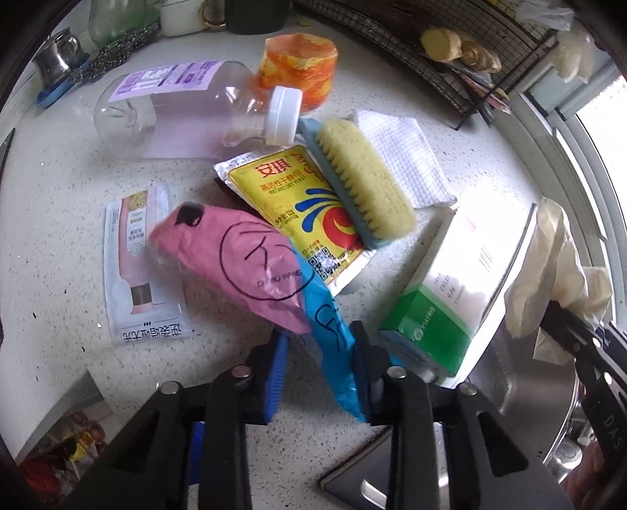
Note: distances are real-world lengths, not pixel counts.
Prompt: Quick check: how far is pixel (489, 359) from pixel (195, 178)?
Response: 54.2 cm

Prompt: What's the z-distance of pixel (441, 150) from the camera?
Response: 18.3 cm

Prompt: Range to pixel (489, 359)?
Response: 35.4 cm

Prompt: Where along the depth axis is pixel (313, 459), counting from the camera?
Response: 11.3 cm

Prompt: Is it more than 7 cm from the camera to pixel (195, 178)? Return a boolean.
Response: true

Prompt: In this picture, how far from the camera is pixel (414, 385)?
Response: 6.8 cm

Prompt: how far is pixel (490, 203) from pixel (414, 385) in real life
Response: 20.9 cm

